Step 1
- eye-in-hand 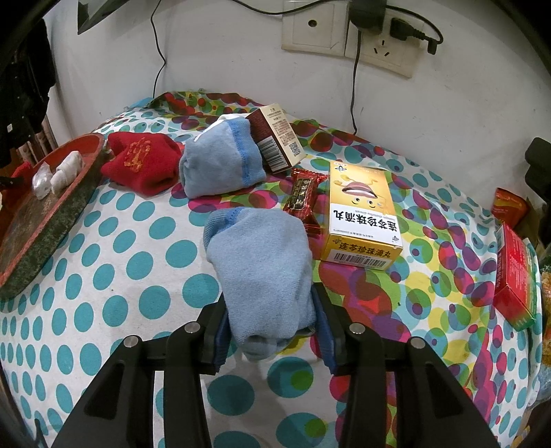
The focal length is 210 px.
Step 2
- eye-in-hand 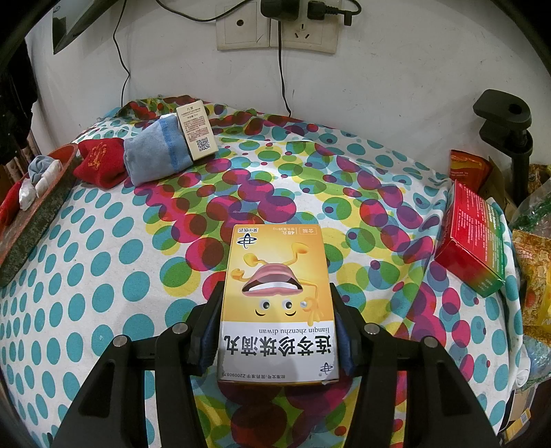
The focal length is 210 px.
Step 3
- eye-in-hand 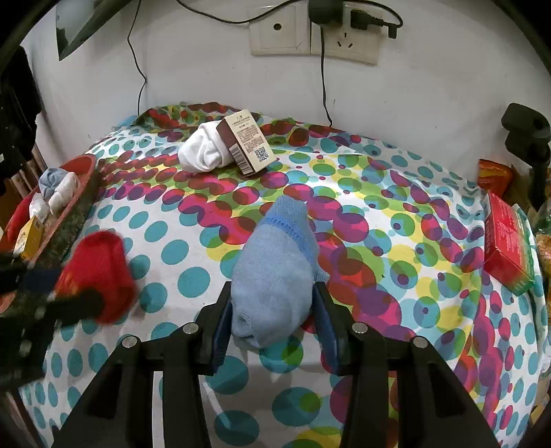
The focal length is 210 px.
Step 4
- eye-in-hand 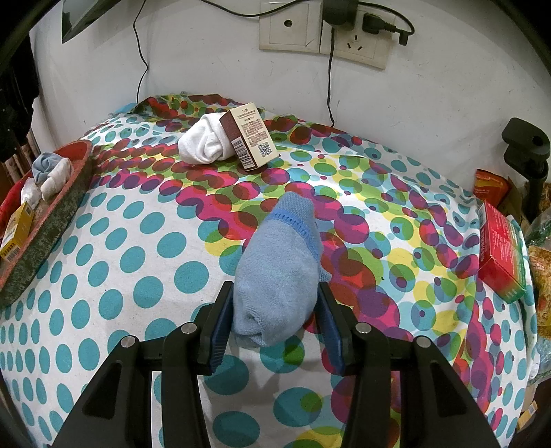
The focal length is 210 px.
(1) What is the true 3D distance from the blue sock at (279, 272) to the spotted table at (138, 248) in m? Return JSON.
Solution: {"value_m": 0.127}
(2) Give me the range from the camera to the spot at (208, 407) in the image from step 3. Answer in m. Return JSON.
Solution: {"value_m": 0.084}
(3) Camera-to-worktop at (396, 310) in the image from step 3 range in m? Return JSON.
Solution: {"value_m": 0.116}
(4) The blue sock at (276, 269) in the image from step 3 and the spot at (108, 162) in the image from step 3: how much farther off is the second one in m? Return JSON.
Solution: {"value_m": 0.182}
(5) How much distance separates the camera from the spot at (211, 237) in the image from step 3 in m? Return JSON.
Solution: {"value_m": 0.161}
